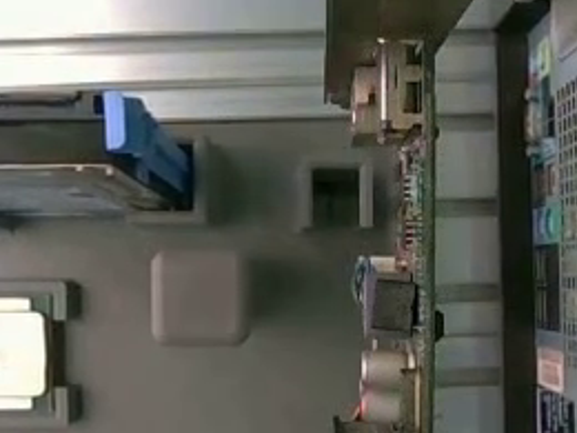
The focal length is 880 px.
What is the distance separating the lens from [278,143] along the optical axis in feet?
1.341

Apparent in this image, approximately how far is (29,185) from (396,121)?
0.591 ft

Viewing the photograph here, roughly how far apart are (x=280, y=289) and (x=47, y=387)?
112mm

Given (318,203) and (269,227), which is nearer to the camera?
(318,203)

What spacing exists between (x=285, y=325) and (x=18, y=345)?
0.118 meters

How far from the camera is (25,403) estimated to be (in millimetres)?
386

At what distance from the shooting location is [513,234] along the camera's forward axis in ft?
1.270

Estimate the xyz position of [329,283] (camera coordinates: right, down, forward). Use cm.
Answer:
(1.9, 3.1, 40.1)

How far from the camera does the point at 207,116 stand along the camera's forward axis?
0.414m

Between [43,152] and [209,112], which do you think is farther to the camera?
[209,112]

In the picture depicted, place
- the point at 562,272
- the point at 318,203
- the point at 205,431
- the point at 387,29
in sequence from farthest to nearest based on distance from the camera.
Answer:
the point at 205,431
the point at 318,203
the point at 562,272
the point at 387,29

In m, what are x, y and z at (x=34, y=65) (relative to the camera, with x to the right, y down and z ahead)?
(-0.117, -0.069, 0.419)

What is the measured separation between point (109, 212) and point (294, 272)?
86 millimetres

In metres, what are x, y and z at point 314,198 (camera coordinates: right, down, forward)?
(0.011, -0.007, 0.367)

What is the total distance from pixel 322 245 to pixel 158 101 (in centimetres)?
10.1

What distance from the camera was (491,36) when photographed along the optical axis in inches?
16.18

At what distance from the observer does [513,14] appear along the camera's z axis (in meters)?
0.374

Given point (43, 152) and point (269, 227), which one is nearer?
point (43, 152)

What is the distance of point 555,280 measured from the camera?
354 millimetres

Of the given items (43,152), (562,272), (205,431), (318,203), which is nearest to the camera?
(43,152)

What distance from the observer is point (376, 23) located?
5.62 inches

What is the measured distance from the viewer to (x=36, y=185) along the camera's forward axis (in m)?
0.294

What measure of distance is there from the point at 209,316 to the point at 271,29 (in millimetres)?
194
